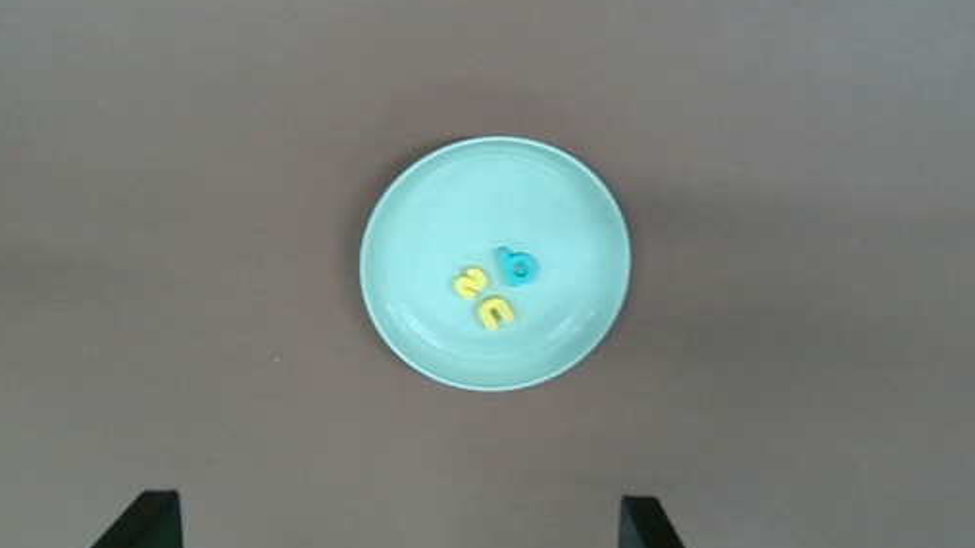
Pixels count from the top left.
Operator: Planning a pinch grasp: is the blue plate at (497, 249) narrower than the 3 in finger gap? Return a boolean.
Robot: False
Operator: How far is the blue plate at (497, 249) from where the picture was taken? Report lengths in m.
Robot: 0.56 m
